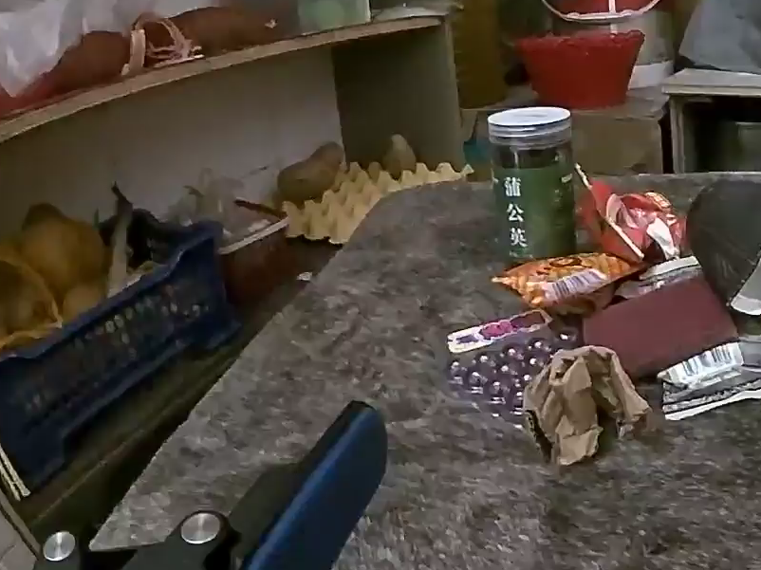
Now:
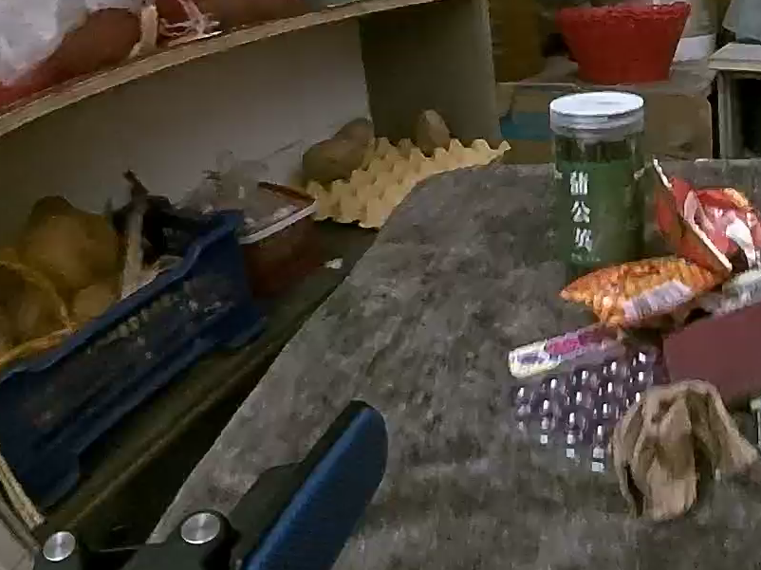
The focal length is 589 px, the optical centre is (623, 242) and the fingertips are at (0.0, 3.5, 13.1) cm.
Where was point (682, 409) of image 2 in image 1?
[582, 367]
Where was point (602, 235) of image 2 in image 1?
[535, 235]
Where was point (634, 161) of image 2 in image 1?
[562, 167]
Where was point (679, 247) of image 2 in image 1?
[600, 242]
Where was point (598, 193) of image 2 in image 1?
[529, 195]
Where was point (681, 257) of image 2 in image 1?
[603, 251]
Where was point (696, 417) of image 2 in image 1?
[598, 377]
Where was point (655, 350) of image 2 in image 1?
[575, 330]
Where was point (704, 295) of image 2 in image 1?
[622, 283]
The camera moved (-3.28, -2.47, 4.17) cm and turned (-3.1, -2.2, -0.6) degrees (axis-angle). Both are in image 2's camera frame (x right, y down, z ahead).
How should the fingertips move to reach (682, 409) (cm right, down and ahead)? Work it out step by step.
In image 1: (582, 367)
Lens distortion: small
With the camera's turn undone = (582, 367) rotated by (3.1, 2.2, 0.6) degrees = (604, 334)
Shift in x = 604 − 682 = -78 px
Pixels from centre = 604 − 623 = -19 px
Depth = (focal length × move right − pixels from centre × move ahead) ÷ shift = (589 × (-3.28) − (-19) × 4.17) ÷ (-78) = (-1931.92 − (-79.23)) ÷ (-78) = -1852.69 ÷ (-78) = 23.8 cm
Right of the camera ≈ 2.5 cm
Down from the camera ≈ 7.0 cm
From the fingertips = (right, down, depth) − fingertips = (2.5, 7.0, 23.8) − (0.0, 3.5, 13.1) = (2.5, 3.5, 10.7) cm
Between the fingers? no
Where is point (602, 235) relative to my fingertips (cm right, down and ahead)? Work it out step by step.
In image 1: (535, 235)
Lens distortion: small
With the camera's turn undone = (535, 235) rotated by (3.1, 2.2, 0.6) degrees = (558, 202)
Shift in x = 558 − 602 = -44 px
Pixels from centre = 558 − 623 = -65 px
Depth = (focal length × move right − pixels from centre × move ahead) ÷ shift = (589 × (-3.28) − (-65) × 4.17) ÷ (-44) = (-1931.92 − (-271.05)) ÷ (-44) = -1660.87 ÷ (-44) = 37.7 cm
Right of the camera = (x − centre x) × depth ÷ focal length = (602 − 623) × 37.7 ÷ 589 = -1.3 cm
Down from the camera = (y − centre y) × depth ÷ focal length = (235 − 242) × 37.7 ÷ 589 = -0.4 cm
From the fingertips = (right, down, depth) − fingertips = (-1.3, -0.4, 37.7) − (0.0, 3.5, 13.1) = (-1.3, -3.9, 24.6) cm
Between the fingers? no
